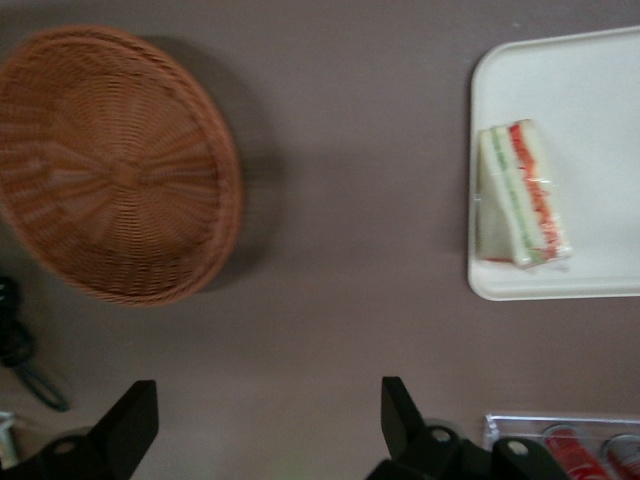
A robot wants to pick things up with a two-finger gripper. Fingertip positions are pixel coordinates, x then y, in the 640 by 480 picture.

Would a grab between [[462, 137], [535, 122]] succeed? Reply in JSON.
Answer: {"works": false, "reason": "slips"}

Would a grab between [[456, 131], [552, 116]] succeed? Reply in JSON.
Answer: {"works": false, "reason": "slips"}

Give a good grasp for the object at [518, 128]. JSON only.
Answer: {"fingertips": [[485, 217], [569, 205]]}

